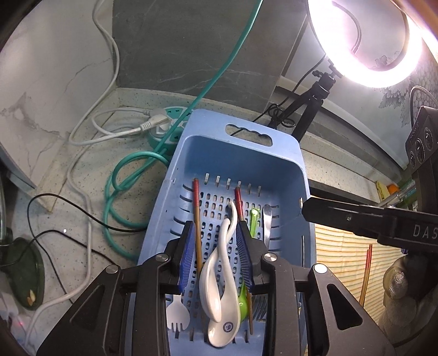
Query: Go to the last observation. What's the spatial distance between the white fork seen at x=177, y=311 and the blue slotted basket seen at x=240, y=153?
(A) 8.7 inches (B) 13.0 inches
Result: A
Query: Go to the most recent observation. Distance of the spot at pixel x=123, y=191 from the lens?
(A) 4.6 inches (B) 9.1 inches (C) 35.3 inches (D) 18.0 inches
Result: B
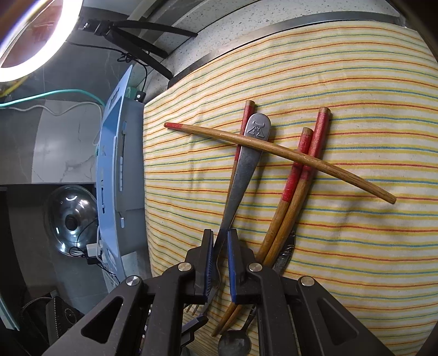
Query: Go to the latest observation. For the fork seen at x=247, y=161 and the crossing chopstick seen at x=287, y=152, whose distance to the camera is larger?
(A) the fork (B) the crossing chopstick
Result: A
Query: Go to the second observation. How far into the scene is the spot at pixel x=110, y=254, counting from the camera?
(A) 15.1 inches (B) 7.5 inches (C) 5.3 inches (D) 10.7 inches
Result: D
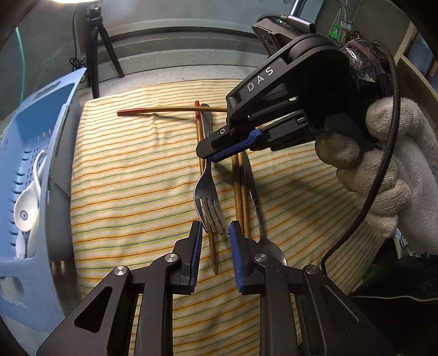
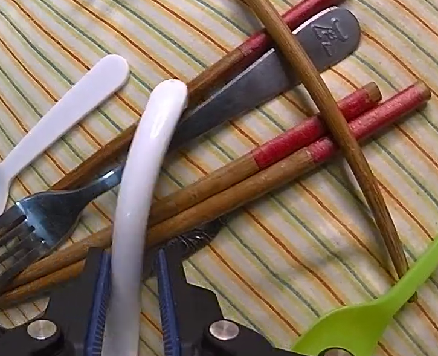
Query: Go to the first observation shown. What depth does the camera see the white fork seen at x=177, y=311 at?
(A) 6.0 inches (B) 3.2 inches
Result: A
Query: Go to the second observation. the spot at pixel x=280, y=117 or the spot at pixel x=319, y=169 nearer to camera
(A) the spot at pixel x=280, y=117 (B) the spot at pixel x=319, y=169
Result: B
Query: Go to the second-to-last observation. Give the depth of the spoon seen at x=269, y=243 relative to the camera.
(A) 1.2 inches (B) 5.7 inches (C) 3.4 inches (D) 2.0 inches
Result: B
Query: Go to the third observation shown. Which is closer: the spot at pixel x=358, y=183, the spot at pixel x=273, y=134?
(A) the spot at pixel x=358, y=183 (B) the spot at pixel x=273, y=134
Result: A
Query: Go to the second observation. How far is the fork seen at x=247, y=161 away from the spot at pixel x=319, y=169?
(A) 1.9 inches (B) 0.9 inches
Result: A
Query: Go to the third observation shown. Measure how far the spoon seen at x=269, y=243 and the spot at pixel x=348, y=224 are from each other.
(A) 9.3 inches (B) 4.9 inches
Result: B
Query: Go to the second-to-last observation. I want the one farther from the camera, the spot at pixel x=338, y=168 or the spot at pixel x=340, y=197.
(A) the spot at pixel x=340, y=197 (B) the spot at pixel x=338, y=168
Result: A
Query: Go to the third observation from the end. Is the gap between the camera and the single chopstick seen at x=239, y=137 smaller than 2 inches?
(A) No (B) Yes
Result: A
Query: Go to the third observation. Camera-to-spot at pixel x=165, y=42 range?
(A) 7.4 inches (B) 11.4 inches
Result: B
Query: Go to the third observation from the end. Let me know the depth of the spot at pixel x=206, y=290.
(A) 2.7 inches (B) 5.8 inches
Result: A
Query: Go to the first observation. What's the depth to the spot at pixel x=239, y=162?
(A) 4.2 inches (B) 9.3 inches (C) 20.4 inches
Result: B
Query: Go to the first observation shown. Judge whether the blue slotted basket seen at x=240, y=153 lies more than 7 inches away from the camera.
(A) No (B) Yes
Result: B
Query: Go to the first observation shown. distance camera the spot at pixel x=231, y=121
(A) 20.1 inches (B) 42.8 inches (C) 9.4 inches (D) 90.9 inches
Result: C
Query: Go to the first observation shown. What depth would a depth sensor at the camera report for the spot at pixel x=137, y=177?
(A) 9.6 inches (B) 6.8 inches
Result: A
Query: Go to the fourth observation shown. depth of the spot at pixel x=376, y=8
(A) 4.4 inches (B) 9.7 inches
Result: A
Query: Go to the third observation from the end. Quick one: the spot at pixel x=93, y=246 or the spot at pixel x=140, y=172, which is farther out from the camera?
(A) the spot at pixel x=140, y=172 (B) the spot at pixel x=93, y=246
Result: B
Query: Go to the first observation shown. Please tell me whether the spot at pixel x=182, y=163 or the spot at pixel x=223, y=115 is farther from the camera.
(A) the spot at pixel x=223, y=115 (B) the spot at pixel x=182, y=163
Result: A
